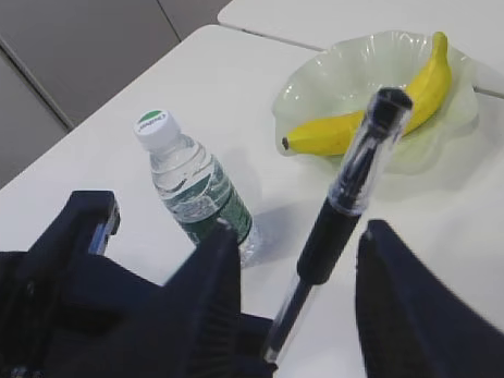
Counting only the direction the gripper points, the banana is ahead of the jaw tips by 394 millimeters.
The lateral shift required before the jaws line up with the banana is 38 millimeters to the right.
